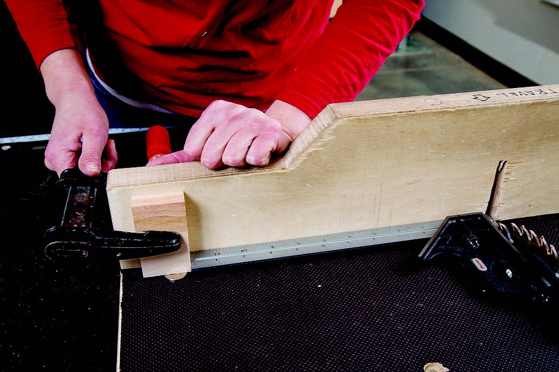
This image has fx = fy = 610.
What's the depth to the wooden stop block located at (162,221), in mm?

about 562 millimeters

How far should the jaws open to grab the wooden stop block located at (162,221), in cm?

about 4.7 centimeters

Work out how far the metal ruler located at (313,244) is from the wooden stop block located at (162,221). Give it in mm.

about 154 millimeters

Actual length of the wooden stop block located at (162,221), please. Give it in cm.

about 7.3 centimeters

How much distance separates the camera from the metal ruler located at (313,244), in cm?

about 61.4 centimeters

